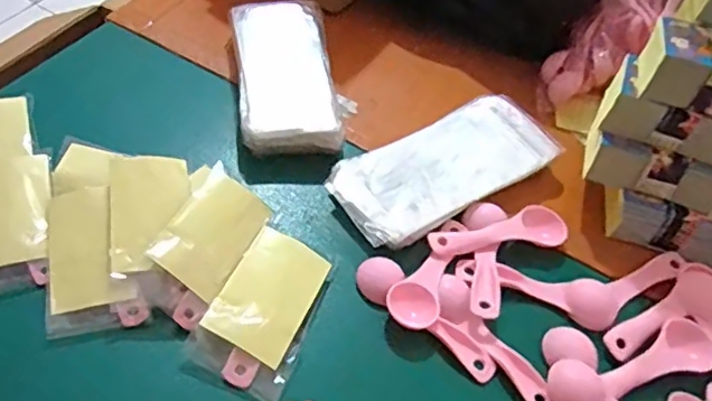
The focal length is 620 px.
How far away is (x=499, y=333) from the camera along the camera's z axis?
482 millimetres

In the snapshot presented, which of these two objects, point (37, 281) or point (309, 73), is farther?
point (309, 73)

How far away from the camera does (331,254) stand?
1.599 ft

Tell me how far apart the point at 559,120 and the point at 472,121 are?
0.378 ft

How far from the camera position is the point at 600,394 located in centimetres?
45.0

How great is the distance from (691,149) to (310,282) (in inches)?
11.63

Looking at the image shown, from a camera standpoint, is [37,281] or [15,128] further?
[15,128]

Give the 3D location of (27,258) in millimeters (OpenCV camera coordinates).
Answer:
(-240, 43, 431)

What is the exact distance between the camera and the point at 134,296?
429mm

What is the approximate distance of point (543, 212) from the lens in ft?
1.738

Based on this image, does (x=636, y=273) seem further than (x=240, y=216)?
Yes

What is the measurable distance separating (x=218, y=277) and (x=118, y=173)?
11.3 cm

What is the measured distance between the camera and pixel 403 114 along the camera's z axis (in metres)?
0.613

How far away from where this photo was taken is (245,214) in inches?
18.67

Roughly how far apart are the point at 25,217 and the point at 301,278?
0.212 metres

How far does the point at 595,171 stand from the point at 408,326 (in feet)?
0.670

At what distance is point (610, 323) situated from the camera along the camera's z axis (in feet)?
1.618

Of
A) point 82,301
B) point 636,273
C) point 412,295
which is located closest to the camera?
point 82,301

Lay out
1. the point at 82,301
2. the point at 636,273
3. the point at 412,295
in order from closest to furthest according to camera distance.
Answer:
the point at 82,301 → the point at 412,295 → the point at 636,273

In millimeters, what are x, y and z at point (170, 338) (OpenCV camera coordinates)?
(-130, 96, 430)

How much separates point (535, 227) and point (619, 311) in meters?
0.081

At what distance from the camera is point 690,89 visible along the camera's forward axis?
18.63 inches

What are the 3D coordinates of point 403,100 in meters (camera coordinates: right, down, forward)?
(0.045, -0.100, 0.624)
